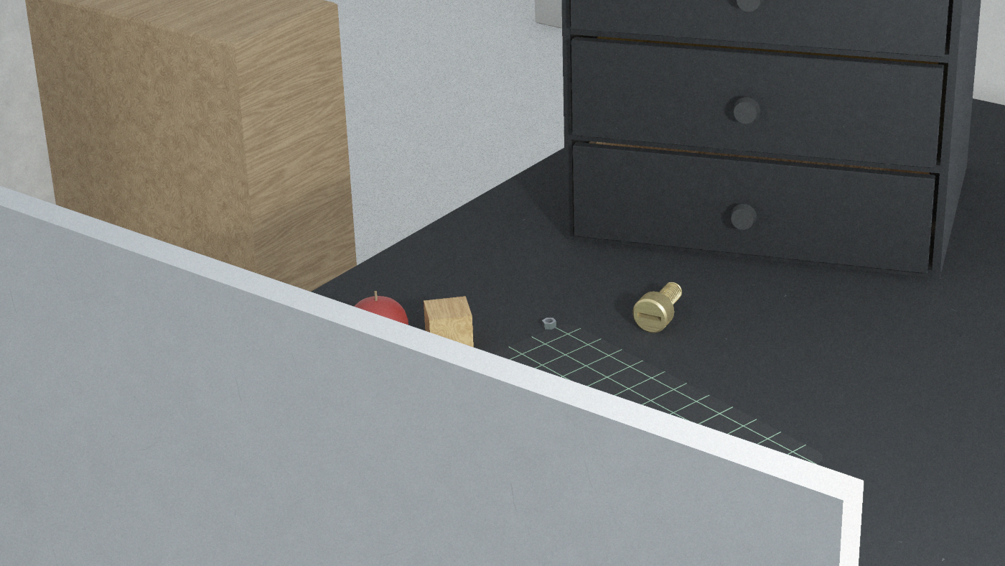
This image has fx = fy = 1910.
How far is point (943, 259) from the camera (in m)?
2.048
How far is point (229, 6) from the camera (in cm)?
287.0
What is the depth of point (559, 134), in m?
4.474
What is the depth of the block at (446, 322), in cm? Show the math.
Real size ≈ 4.6 cm
Opposite edges: (425, 324), (472, 321)
Size in pixels = √((472 - 425)² + (324 - 321)²) = 47 px
Depth = focal length × real size / size in pixels = 1910 × 4.6 / 47 = 186.9 cm
